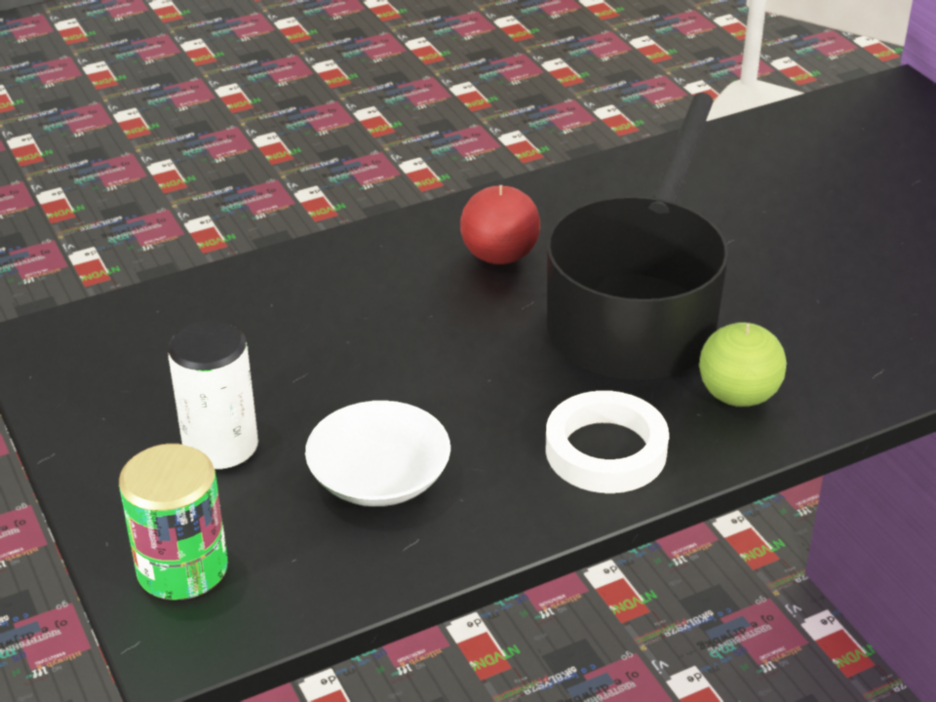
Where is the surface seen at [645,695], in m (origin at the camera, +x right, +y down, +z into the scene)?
(0.263, 0.510, 2.374)

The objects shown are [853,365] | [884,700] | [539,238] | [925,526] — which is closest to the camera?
[853,365]

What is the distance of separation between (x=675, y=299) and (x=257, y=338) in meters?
0.407

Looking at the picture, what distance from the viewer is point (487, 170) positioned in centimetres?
347.9

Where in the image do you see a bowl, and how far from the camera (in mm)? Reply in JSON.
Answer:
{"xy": [377, 452], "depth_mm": 1426}

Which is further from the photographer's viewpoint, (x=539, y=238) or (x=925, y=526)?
(x=925, y=526)

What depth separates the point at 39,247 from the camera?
3.263 m

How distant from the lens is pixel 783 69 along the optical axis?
3813 mm

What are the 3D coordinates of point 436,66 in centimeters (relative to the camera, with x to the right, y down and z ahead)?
(-7.6, -67.8, 383.0)

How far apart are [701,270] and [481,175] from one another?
1917mm

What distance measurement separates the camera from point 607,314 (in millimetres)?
1464

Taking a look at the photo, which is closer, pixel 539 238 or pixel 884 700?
pixel 539 238

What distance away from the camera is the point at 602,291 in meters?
1.609

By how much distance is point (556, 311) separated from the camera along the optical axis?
151.8 cm

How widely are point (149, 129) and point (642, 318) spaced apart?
2.374m

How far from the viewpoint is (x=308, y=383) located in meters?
1.506

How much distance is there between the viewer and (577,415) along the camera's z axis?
1.445 m

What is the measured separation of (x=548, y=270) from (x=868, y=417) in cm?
32.4
